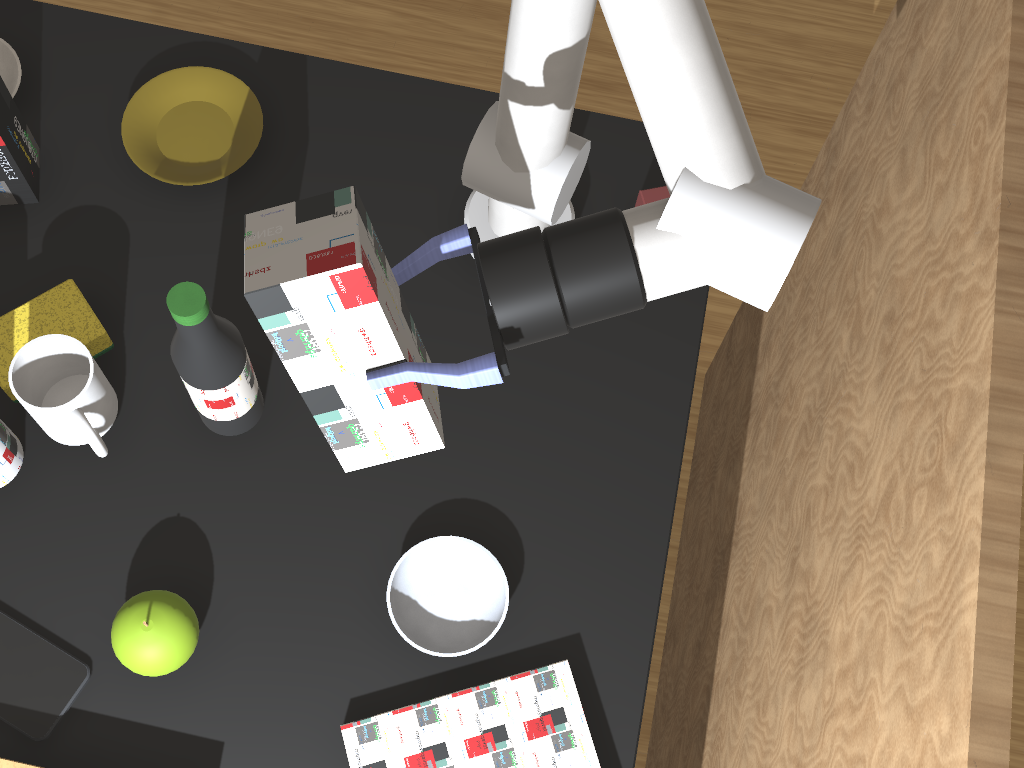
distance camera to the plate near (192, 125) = 1.30 m
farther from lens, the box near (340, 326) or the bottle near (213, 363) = The bottle
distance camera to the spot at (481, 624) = 1.12 m
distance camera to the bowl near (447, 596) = 1.13 m
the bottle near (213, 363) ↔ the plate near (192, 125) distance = 0.37 m
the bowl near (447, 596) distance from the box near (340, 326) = 0.39 m
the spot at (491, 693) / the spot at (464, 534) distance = 0.15 m
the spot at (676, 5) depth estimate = 0.81 m
